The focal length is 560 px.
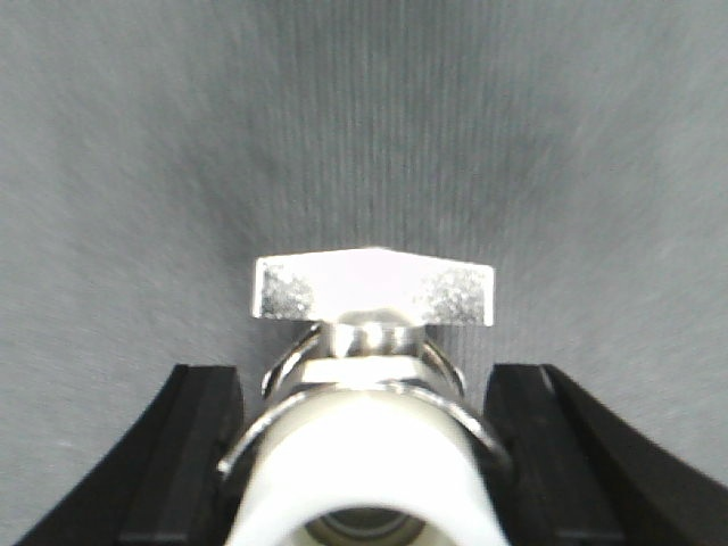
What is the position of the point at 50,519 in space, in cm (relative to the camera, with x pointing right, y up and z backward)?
(-3.8, -3.3, -7.0)

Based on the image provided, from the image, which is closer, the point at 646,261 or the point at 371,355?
the point at 371,355

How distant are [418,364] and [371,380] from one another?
0.01m

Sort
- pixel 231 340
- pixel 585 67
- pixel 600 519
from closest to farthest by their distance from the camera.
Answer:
pixel 600 519
pixel 585 67
pixel 231 340

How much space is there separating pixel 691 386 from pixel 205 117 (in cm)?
16.6

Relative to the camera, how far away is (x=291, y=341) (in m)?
0.17

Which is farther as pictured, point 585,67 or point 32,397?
point 32,397

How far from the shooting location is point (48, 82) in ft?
0.51

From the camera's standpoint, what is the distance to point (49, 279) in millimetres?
169

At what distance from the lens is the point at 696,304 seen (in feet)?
0.55

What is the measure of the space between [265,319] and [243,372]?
0.02m

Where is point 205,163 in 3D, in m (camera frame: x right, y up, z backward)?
(-0.045, 0.026, -0.159)

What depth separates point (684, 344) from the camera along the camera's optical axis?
171 millimetres

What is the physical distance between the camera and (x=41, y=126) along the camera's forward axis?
0.16 meters

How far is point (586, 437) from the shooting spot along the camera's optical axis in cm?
8.5

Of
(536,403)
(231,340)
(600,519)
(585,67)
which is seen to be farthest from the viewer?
(231,340)

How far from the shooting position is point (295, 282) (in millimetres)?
112

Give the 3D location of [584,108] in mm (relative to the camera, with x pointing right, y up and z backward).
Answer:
(60, 40, -153)

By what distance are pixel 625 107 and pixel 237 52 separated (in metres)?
0.10

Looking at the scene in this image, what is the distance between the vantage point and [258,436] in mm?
89

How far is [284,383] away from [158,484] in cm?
2.9

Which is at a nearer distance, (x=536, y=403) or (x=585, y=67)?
(x=536, y=403)

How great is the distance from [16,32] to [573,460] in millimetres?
166
